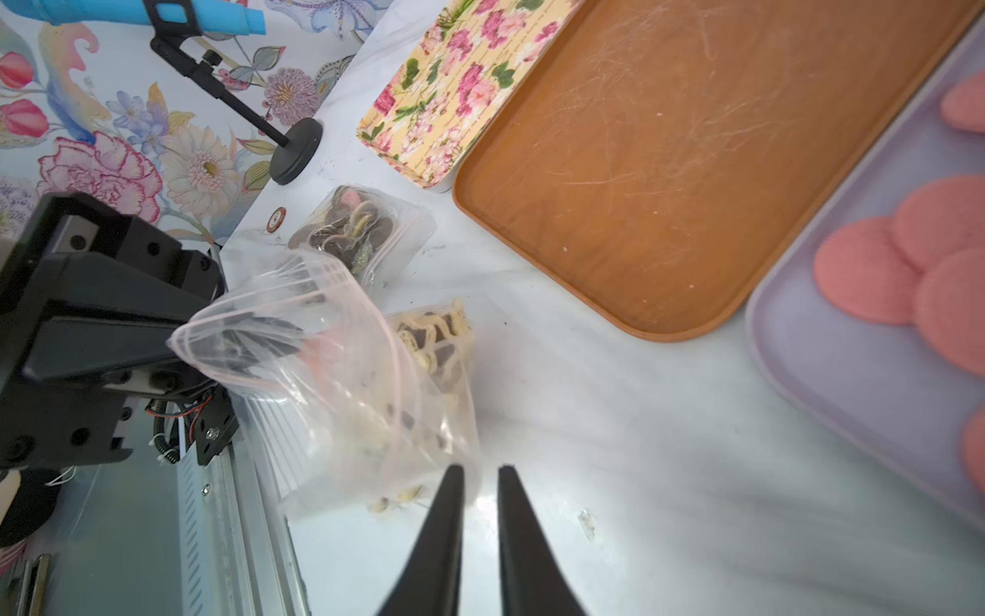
**Check which is nearer my gripper tips — the lilac tray at (863,375) or the brown tray at (689,120). Return JSON.**
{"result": "lilac tray"}

